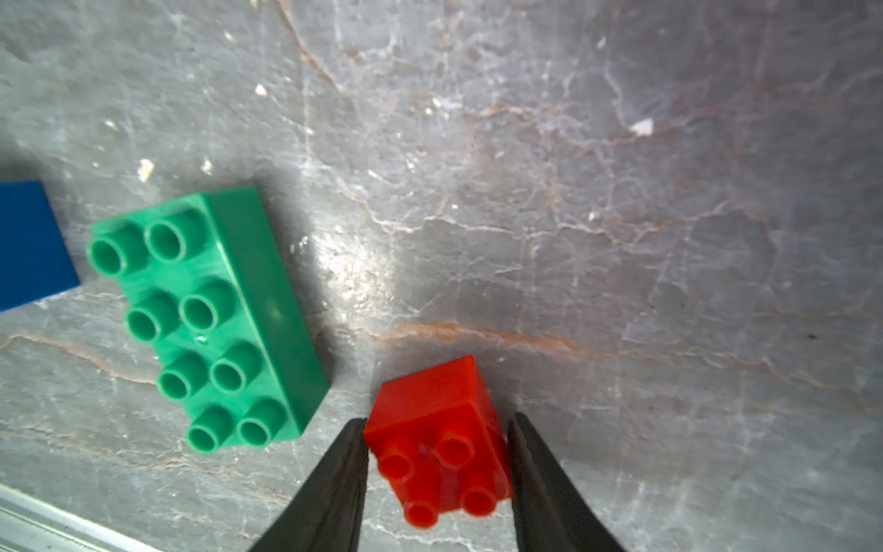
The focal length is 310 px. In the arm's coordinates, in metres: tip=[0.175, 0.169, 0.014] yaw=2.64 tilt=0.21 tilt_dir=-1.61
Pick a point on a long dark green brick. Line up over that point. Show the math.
Long dark green brick: pixel (210, 315)
Where the gripper would land: (437, 445)
Gap right in the picture ≈ -0.054 m
Gap up in the picture ≈ 0.044 m
Picture right, in the arm's axes = (cos(yaw), sin(yaw)) = (cos(2.64), sin(2.64)) = (-0.877, 0.481)
Picture up, in the arm's axes = (-sin(yaw), cos(yaw)) = (-0.481, -0.877)
Move = gap right · picture right + gap up · picture up = -0.054 · (-0.877, 0.481) + 0.044 · (-0.481, -0.877) = (0.026, -0.065) m
Goal = tip + move = (0.175, 0.169) + (0.026, -0.065) = (0.201, 0.104) m
Length of the move = √(0.026² + (-0.065)²) = 0.070 m
Lined up before moving (within 0.02 m)? 0.070 ≥ 0.02, so no
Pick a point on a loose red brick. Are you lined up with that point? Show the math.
Loose red brick: pixel (437, 454)
Where the gripper would land: (437, 445)
Gap right in the picture ≈ 0.002 m
Gap up in the picture ≈ 0.015 m (measured parallel to the ground, though from here the point appears below the landing spot)
Picture right, in the arm's axes = (cos(yaw), sin(yaw)) = (cos(2.64), sin(2.64)) = (-0.877, 0.481)
Picture up, in the arm's axes = (-sin(yaw), cos(yaw)) = (-0.481, -0.877)
Move = gap right · picture right + gap up · picture up = 0.002 · (-0.877, 0.481) + 0.015 · (-0.481, -0.877) = (-0.009, -0.012) m
Goal = tip + move = (0.175, 0.169) + (-0.009, -0.012) = (0.166, 0.157) m
Length of the move = √((-0.009)² + (-0.012)²) = 0.015 m
Lined up (within 0.02 m)? 0.015 < 0.02, so yes
